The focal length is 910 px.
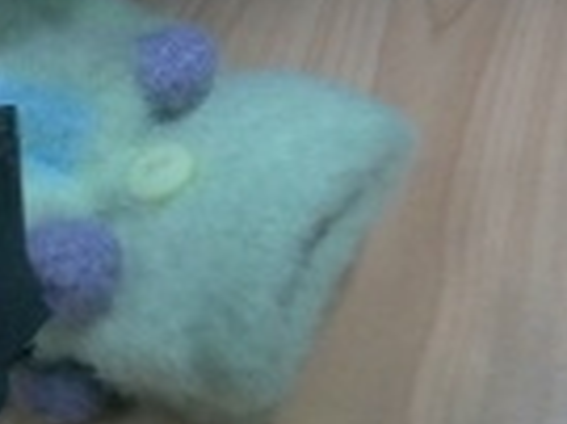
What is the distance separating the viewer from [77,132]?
0.143 metres

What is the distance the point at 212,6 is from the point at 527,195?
8.8 centimetres

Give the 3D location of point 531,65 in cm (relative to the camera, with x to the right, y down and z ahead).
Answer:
(5.3, -3.2, 19.4)

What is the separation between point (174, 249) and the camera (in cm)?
13.3

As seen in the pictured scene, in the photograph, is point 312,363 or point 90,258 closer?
point 90,258

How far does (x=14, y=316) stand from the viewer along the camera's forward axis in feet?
0.313

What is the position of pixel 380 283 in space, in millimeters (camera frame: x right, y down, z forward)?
(17, 12, 165)

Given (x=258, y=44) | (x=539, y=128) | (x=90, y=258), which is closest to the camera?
(x=90, y=258)

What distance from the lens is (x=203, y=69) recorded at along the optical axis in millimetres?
144

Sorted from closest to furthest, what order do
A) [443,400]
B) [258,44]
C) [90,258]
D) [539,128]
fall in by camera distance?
[90,258]
[443,400]
[539,128]
[258,44]

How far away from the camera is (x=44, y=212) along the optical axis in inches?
5.32

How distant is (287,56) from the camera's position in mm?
202

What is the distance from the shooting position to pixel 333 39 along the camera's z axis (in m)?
0.204

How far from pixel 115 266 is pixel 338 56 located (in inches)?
3.49

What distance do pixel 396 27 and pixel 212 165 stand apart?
0.085m

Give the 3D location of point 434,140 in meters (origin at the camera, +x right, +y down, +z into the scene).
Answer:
(0.030, -0.015, 0.184)

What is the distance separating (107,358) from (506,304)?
0.226 feet

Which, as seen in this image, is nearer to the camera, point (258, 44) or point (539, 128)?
point (539, 128)

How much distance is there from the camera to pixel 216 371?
0.133 meters

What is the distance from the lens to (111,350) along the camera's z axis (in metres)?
0.136
